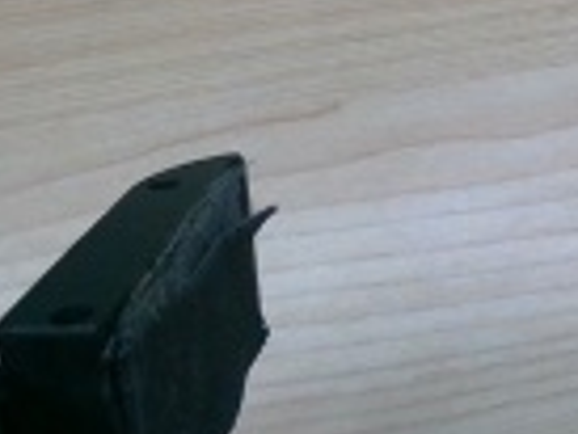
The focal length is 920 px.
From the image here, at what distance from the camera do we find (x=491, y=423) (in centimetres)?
18.2

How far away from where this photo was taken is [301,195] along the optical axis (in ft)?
0.704

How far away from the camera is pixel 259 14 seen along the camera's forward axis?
24.5 centimetres

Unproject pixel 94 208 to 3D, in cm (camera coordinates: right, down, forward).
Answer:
(-4.1, -0.2, 21.7)

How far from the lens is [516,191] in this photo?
0.689 ft

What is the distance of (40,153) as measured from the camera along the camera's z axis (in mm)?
227

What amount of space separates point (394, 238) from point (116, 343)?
0.446ft

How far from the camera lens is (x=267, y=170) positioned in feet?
0.718

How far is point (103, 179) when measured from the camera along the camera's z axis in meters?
0.221

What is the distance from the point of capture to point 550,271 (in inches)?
7.80

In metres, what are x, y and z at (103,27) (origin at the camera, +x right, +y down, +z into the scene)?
(-0.045, -0.047, 0.246)

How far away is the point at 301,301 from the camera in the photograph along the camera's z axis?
7.89 inches

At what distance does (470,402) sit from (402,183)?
0.056 metres

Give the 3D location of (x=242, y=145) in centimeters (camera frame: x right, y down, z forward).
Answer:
(-1.0, -1.7, 22.3)

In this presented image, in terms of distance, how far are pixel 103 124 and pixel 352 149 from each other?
0.059 meters
